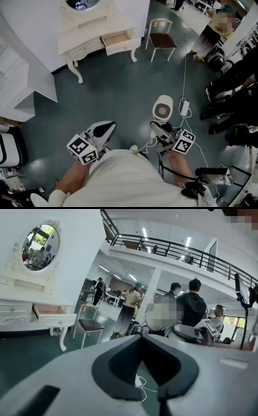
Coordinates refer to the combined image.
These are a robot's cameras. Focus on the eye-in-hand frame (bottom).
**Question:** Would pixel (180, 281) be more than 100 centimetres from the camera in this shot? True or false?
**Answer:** True.

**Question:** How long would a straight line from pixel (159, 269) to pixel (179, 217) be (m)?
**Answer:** Roughly 3.057 metres.

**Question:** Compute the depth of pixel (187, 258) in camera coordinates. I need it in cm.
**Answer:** Roughly 286.5 centimetres.

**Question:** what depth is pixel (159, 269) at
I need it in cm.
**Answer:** Roughly 276.0 centimetres.

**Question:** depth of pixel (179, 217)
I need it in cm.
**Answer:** Roughly 216.4 centimetres.

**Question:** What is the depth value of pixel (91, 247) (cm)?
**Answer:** Roughly 126.3 centimetres.

